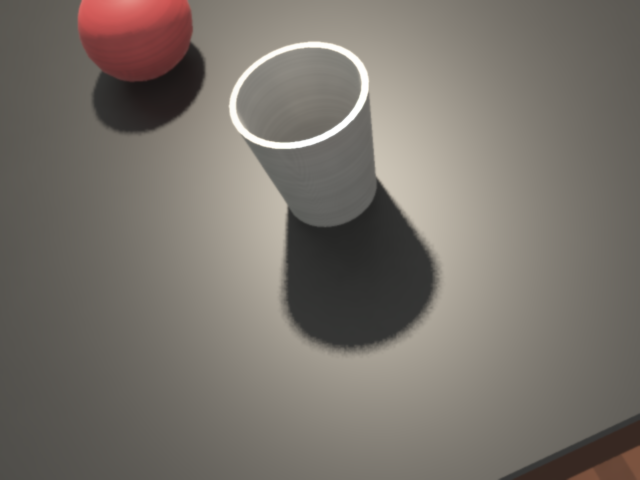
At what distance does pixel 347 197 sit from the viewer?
663 mm

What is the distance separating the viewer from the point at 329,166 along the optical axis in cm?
63.3

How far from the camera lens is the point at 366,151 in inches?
25.59

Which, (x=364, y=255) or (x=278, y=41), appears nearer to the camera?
(x=364, y=255)

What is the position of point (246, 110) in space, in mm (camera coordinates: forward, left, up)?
(654, 38, 68)

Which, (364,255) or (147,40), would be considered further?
(147,40)

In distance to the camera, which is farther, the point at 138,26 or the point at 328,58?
the point at 138,26

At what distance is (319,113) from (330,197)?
5.6cm

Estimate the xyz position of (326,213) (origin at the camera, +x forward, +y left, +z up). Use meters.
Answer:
(0.670, -0.003, 0.014)

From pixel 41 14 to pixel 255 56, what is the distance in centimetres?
17.0

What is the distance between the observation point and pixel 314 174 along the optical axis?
636 millimetres

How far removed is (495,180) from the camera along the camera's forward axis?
0.675 meters

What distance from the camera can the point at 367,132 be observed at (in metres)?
0.642

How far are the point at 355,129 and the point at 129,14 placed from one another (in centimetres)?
18.7

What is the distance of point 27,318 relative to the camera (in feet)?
2.268

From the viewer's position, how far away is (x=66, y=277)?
0.703 m

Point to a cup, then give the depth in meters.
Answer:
(304, 111), 0.685 meters

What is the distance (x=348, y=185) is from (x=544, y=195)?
0.342 ft
